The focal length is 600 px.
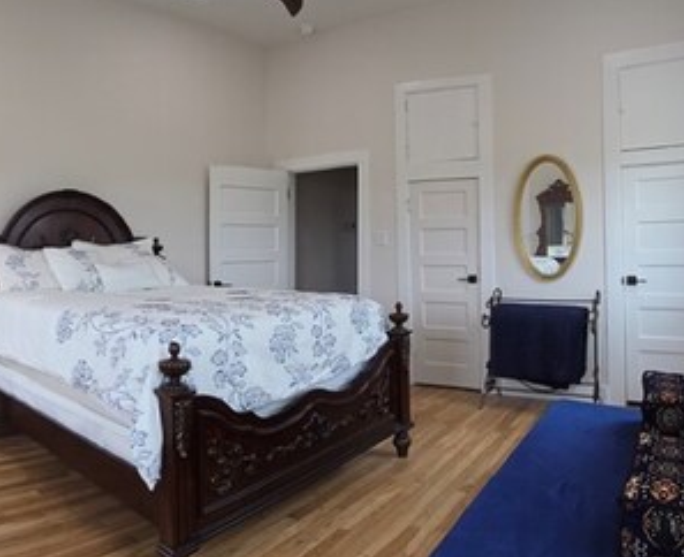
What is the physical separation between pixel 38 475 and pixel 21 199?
213 centimetres

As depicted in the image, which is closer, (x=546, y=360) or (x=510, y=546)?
(x=510, y=546)

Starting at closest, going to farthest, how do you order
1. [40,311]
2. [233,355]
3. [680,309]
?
1. [233,355]
2. [40,311]
3. [680,309]

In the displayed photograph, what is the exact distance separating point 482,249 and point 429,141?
40.9 inches

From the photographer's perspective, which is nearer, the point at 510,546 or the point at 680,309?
the point at 510,546

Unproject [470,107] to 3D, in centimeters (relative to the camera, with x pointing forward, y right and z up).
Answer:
(519, 103, 147)

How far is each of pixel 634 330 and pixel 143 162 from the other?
406cm

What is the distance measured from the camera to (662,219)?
185 inches

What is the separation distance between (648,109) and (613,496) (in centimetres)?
343

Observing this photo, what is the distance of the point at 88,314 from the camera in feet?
9.10

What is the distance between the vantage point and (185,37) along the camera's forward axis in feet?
17.4

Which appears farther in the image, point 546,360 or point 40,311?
point 546,360

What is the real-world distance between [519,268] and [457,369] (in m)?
1.00

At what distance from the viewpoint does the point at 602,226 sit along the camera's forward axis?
4846 mm

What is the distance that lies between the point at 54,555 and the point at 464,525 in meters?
1.62

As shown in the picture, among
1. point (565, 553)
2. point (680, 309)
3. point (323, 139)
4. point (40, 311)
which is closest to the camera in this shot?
point (565, 553)

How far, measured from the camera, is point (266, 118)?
20.6 feet

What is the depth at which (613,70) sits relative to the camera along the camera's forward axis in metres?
4.72

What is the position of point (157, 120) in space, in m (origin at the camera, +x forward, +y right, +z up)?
(5.13, -1.69, 1.44)

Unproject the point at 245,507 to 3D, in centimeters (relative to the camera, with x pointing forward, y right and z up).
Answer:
(251, -42, -92)

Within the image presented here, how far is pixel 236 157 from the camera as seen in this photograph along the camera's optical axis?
235 inches

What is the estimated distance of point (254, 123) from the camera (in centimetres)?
615

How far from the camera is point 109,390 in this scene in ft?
7.93
